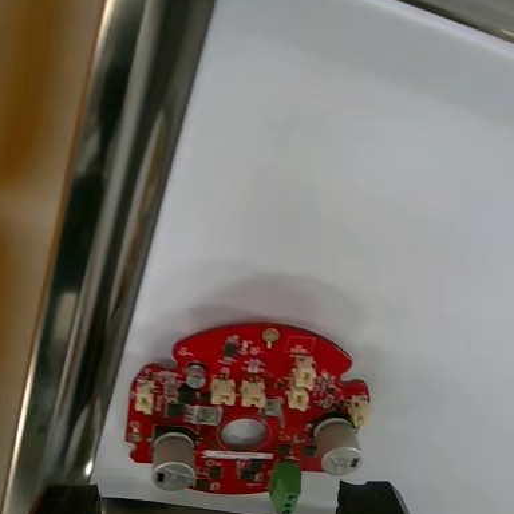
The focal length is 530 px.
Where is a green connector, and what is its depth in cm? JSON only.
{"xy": [285, 481], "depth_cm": 21.0}
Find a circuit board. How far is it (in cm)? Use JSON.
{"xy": [281, 386], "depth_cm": 19.4}
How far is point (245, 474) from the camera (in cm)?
21.8
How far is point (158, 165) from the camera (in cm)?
17.5
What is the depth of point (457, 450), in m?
0.232
